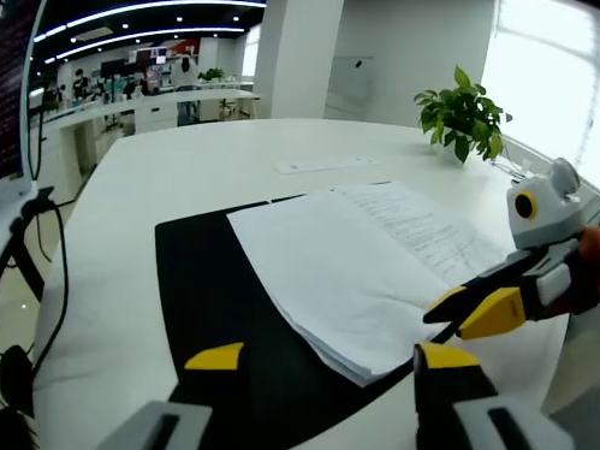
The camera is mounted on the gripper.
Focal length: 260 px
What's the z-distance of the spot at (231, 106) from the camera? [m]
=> Depth: 4.662 metres.
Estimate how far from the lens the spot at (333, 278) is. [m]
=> About 0.271 metres from the camera.
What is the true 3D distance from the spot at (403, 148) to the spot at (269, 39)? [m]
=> About 2.502 metres.
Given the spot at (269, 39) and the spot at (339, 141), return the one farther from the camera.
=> The spot at (269, 39) is further away.
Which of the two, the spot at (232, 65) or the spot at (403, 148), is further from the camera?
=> It's the spot at (232, 65).
